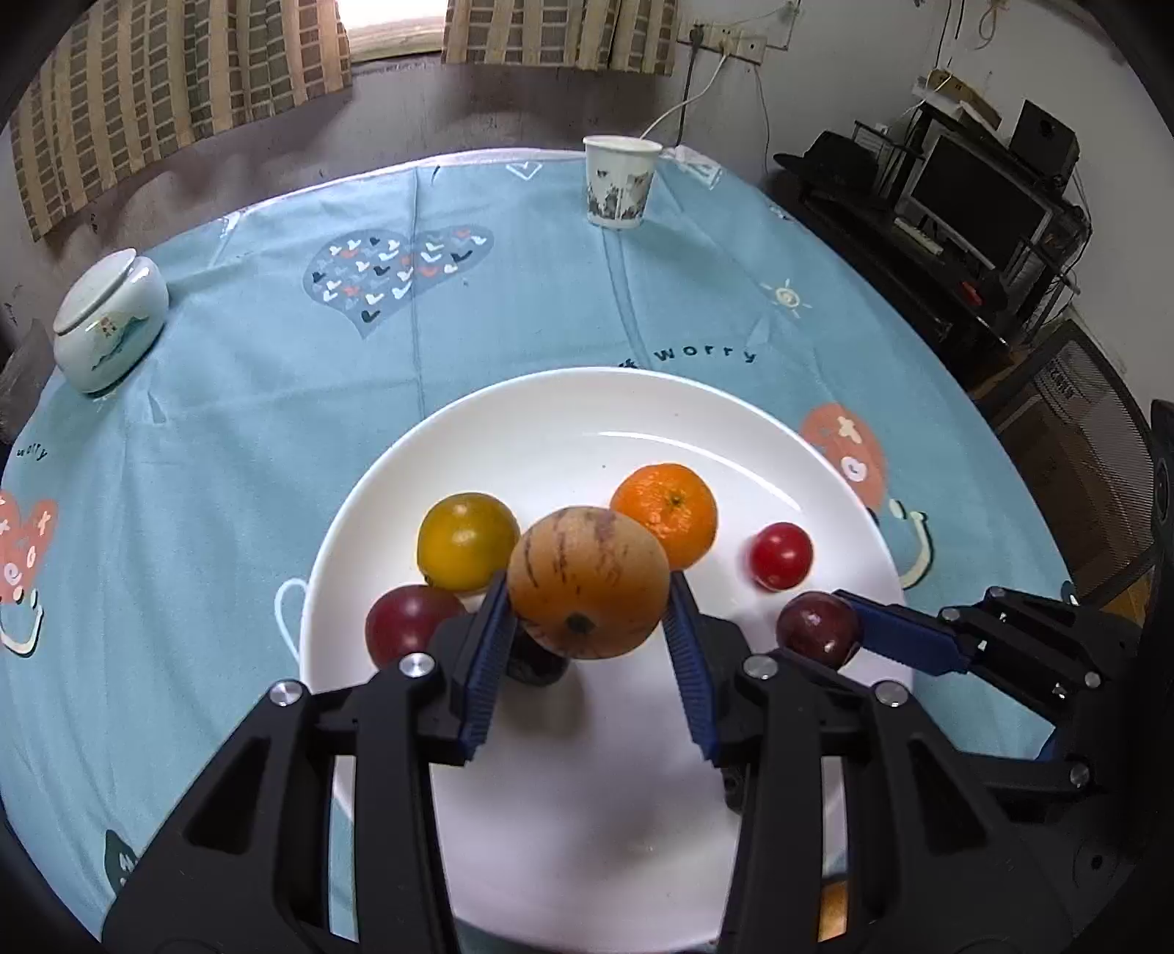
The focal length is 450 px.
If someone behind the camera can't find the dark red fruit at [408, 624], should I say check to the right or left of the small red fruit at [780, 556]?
left
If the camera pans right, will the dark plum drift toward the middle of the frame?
yes
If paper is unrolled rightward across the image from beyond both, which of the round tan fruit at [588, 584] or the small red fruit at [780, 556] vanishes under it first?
the round tan fruit
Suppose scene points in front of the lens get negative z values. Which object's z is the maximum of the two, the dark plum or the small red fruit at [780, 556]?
the dark plum
